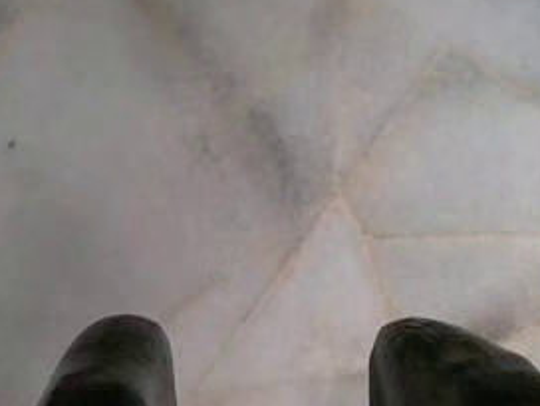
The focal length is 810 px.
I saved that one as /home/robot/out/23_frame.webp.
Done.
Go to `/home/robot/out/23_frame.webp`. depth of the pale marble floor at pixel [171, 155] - 66.1 cm
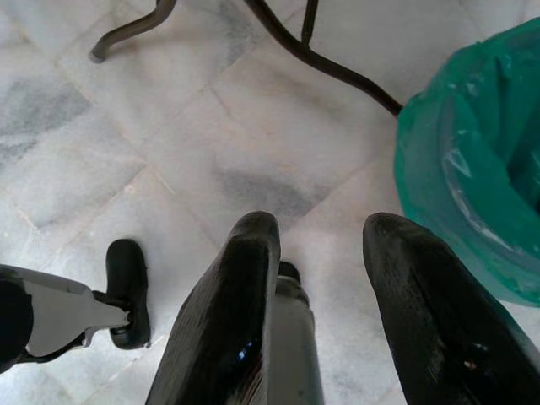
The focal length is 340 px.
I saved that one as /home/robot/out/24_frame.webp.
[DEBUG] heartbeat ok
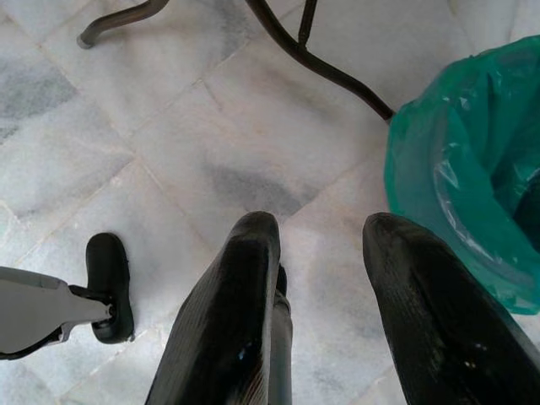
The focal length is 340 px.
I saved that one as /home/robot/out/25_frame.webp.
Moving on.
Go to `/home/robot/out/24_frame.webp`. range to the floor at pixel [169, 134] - 67.3 cm
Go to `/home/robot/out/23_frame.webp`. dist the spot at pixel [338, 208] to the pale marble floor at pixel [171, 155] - 14.1 cm
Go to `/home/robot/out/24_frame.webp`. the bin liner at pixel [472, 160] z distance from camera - 34.8 cm
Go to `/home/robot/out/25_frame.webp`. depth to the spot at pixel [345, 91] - 67.2 cm
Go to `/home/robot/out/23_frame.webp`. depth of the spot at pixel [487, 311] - 63.2 cm
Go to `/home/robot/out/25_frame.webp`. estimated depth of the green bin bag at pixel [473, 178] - 36.5 cm
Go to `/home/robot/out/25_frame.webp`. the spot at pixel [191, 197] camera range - 64.4 cm
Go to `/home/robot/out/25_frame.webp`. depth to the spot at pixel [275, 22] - 47.2 cm
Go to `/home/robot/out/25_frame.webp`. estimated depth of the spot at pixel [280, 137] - 65.9 cm
